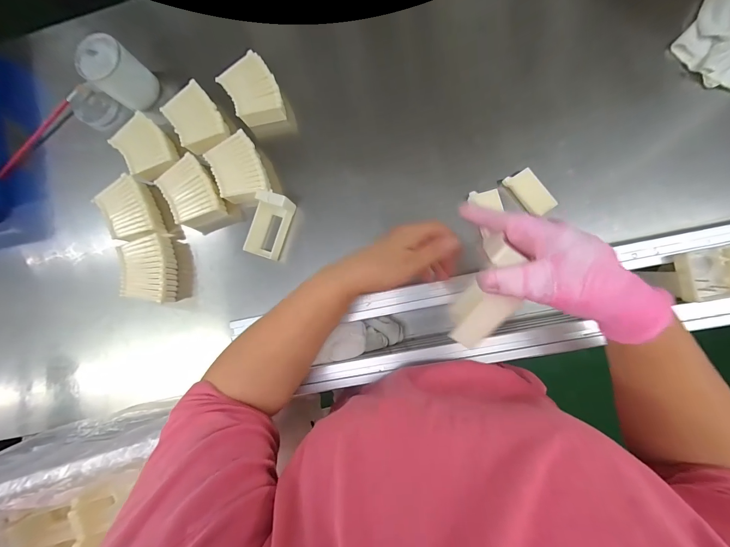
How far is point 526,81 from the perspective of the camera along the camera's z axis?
1.668 feet

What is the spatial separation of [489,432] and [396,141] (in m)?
0.476

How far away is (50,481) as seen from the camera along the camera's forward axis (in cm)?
39.2

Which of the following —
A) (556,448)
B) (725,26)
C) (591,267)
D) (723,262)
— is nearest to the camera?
(556,448)

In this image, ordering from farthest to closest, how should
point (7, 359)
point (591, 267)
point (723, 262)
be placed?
point (7, 359) > point (723, 262) > point (591, 267)

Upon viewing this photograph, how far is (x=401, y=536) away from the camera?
17.2 cm

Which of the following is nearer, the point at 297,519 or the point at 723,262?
the point at 297,519

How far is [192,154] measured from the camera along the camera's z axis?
542 millimetres

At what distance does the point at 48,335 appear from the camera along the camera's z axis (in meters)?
0.894

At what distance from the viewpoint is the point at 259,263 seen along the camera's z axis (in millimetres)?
583

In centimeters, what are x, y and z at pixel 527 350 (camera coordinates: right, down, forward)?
(17.9, 8.5, 35.0)

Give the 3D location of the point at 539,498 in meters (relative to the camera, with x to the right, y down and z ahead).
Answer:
(0.103, 0.132, 0.187)

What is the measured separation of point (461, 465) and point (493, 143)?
0.477 metres

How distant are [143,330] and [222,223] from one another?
0.763 feet

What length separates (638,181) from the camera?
0.500 meters

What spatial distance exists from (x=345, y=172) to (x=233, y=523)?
0.488 meters

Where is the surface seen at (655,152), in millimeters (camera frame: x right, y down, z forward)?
(461, -194, 505)

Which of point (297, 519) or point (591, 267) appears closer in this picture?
point (297, 519)

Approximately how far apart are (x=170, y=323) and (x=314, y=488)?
47.0 cm

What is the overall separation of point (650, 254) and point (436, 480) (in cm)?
35.0

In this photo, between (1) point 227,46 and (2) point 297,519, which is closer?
(2) point 297,519

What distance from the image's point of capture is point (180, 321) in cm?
55.7

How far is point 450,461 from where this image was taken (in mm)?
210
